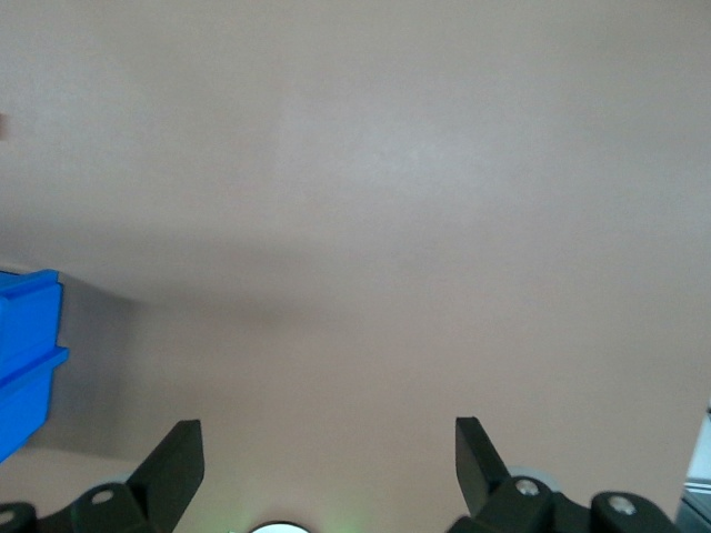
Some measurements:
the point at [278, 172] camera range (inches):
24
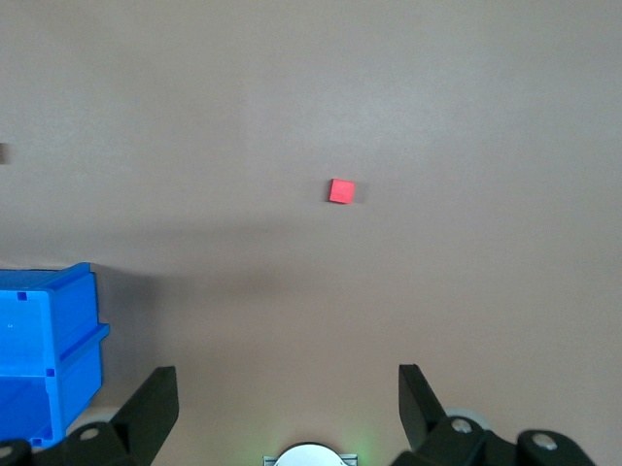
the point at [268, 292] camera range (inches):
27
